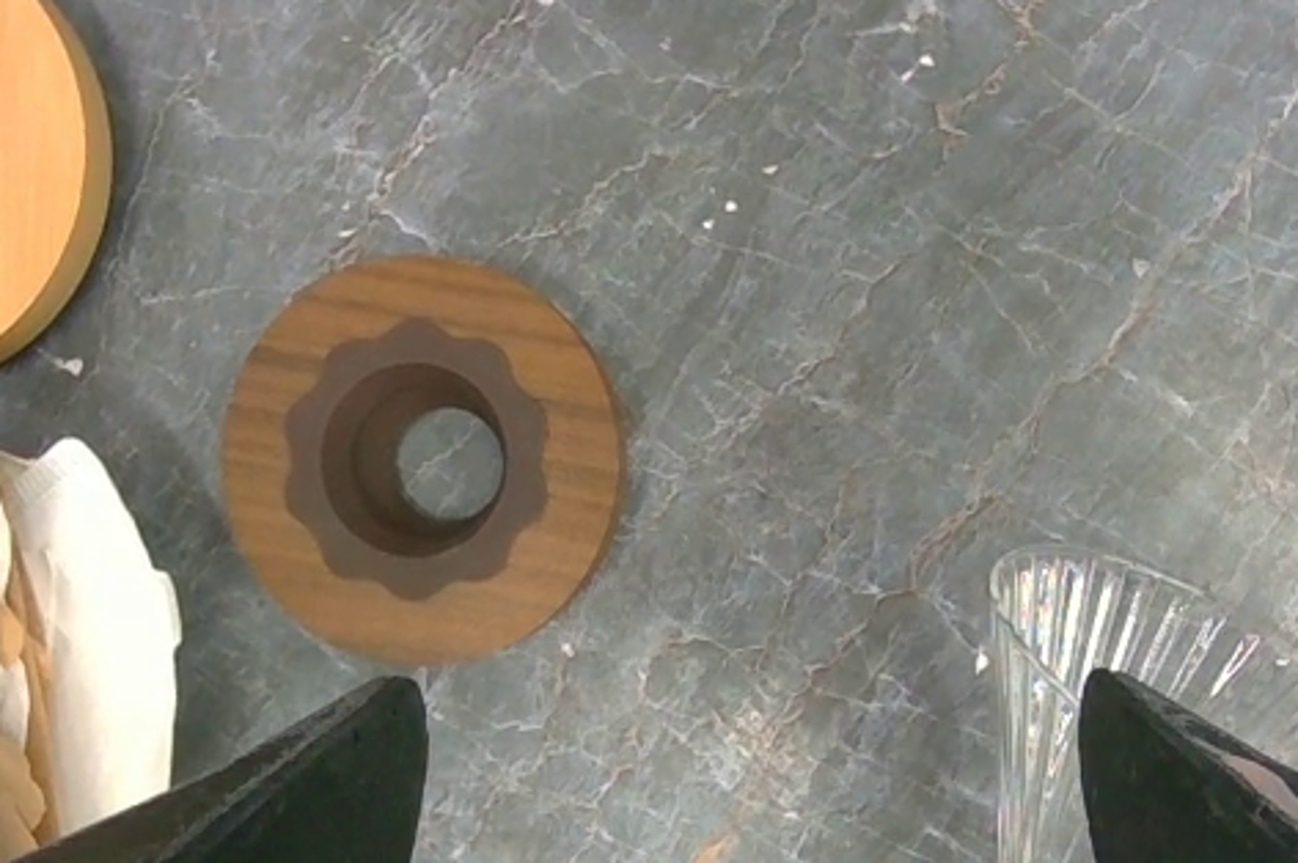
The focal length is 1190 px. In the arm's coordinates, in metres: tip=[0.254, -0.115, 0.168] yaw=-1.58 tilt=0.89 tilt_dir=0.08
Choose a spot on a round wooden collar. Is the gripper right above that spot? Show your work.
Round wooden collar: pixel (413, 339)
Spot straight below the gripper: (822, 625)
Error right in the picture ≈ -0.095 m
Error up in the picture ≈ 0.071 m
Picture right, in the arm's axes = (cos(yaw), sin(yaw)) = (cos(-1.58), sin(-1.58)) = (-0.009, -1.000)
Picture up, in the arm's axes = (-sin(yaw), cos(yaw)) = (1.000, -0.009)
Move = error right × picture right + error up × picture up = -0.095 × (-0.009, -1.000) + 0.071 × (1.000, -0.009) = (0.072, 0.094) m
Goal = tip + move = (0.254, -0.115) + (0.072, 0.094) = (0.326, -0.021) m
Length of the move = √(0.072² + 0.094²) = 0.118 m
Lined up (within 0.02 m)? 0.118 ≥ 0.02, so no
